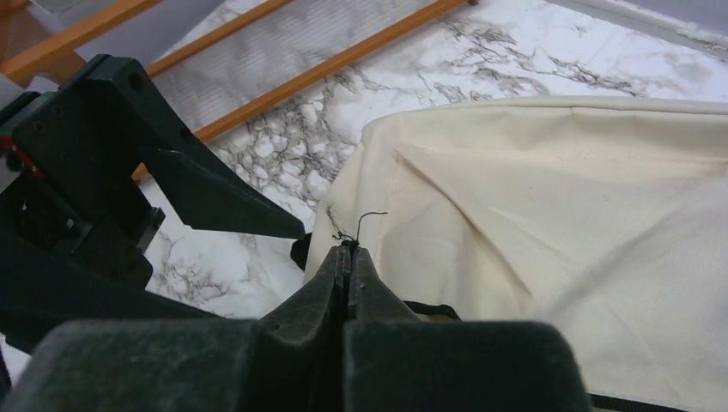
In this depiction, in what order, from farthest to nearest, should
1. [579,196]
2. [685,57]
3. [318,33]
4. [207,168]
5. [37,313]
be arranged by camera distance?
[318,33]
[685,57]
[579,196]
[207,168]
[37,313]

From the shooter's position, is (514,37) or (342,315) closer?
(342,315)

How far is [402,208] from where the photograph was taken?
0.863ft

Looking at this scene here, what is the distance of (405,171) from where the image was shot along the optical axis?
0.918ft

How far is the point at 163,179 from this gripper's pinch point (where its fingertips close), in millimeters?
117

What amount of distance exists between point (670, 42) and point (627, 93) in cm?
7.7

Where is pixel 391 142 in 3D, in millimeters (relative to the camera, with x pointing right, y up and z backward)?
(20, 52, -295)

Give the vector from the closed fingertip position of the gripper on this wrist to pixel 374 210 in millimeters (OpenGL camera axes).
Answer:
(11, 17, -120)

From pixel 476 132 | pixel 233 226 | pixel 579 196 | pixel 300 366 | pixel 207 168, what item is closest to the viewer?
pixel 300 366

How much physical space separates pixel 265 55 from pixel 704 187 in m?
0.480

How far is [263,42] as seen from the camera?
0.510 m

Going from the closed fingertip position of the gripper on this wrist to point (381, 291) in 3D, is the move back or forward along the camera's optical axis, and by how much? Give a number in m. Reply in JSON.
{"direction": "back", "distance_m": 0.052}

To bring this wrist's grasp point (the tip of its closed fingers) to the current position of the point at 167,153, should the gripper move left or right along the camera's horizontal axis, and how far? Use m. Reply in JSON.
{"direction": "left", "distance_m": 0.091}

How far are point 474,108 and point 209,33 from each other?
0.431 metres

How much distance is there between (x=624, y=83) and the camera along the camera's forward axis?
14.10 inches

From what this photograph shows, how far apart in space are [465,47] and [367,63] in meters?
0.116

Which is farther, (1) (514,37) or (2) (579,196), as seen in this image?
(1) (514,37)

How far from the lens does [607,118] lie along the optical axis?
249mm

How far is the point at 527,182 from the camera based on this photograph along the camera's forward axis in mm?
252

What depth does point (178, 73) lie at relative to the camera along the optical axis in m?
0.523

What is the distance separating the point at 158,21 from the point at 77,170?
21.11 inches

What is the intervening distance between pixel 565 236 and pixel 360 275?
166mm

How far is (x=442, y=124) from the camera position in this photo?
0.950 feet

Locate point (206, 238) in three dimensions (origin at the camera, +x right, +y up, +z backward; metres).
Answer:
(-0.173, -0.032, -0.402)

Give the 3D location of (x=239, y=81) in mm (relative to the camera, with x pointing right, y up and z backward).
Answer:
(-167, 169, -492)

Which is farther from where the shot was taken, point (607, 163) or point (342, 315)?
point (607, 163)

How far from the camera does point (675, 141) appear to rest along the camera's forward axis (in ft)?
0.802
